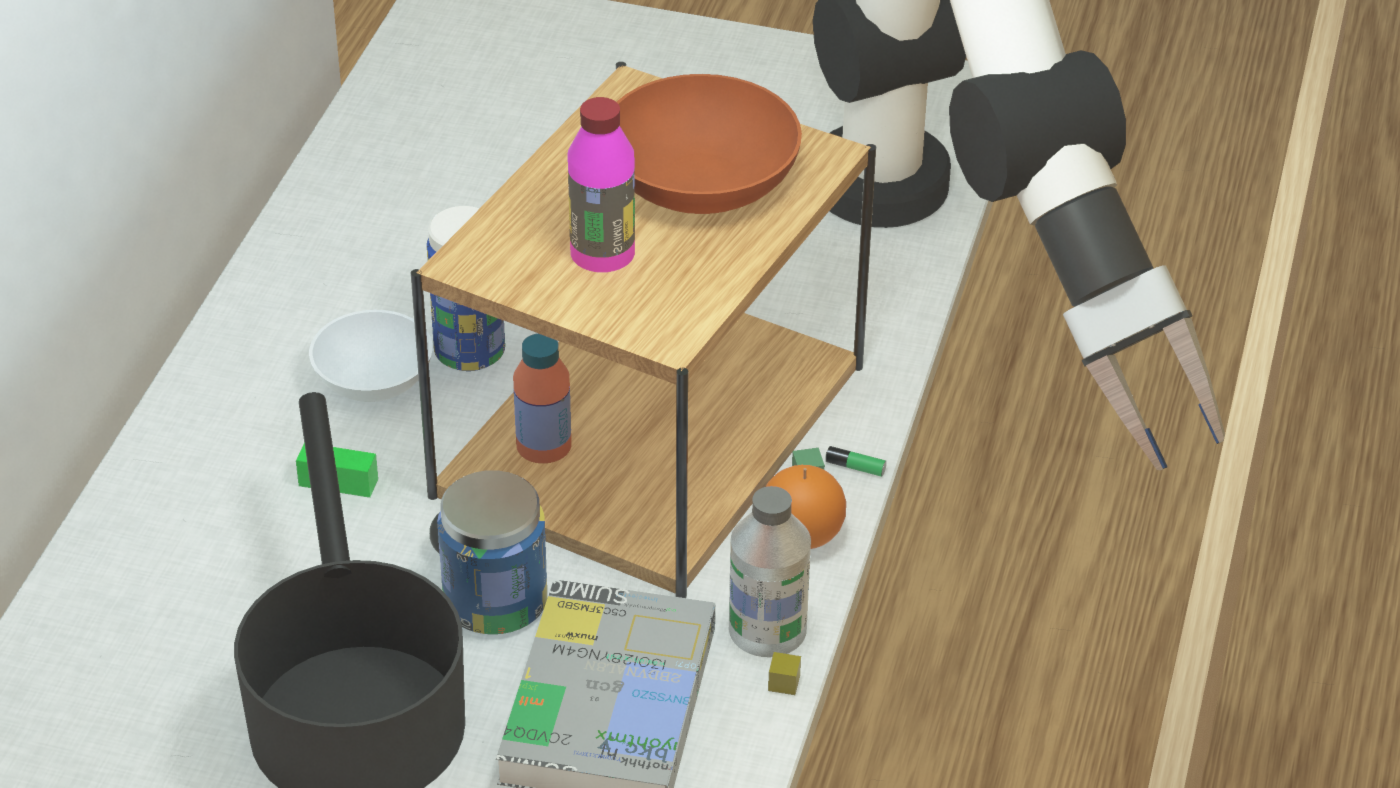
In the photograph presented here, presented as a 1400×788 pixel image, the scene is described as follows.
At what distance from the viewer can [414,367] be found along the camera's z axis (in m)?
2.509

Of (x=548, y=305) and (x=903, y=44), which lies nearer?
(x=548, y=305)

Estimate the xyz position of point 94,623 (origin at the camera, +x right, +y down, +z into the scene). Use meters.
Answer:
(-0.481, 0.182, 2.294)

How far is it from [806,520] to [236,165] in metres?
0.854

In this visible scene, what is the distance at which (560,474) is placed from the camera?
7.883 feet

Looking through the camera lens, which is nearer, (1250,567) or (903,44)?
(903,44)

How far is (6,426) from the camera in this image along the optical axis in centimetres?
248.1

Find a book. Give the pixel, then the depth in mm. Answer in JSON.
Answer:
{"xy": [607, 690], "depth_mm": 2205}

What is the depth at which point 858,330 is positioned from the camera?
8.188ft

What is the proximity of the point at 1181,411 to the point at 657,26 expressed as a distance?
1141 millimetres

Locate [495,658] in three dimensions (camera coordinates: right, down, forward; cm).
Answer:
(-16.1, 20.8, 226.9)

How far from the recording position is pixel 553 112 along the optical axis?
9.203 ft

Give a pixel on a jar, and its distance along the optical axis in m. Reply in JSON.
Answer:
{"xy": [493, 551], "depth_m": 2.224}

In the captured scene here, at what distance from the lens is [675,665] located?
2.225 metres

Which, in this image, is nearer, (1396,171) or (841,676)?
(841,676)

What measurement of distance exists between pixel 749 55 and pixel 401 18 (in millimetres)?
356

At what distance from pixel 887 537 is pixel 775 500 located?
4.559 ft

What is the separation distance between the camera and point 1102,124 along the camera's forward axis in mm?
2272

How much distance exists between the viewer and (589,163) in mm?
2181
